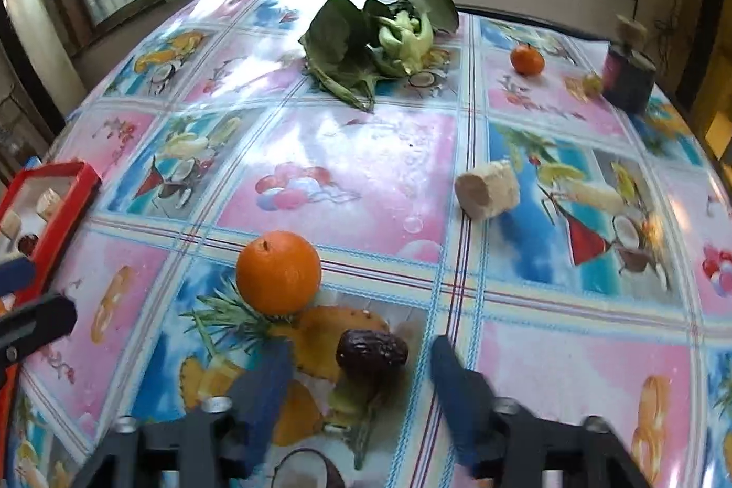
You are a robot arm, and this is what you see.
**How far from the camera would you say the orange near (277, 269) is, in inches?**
Roughly 4.7 in

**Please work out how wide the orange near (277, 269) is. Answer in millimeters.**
Roughly 35 mm

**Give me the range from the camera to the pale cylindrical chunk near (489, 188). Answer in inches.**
Roughly 5.4 in

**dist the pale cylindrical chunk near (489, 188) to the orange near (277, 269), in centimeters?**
Roughly 9.9 cm

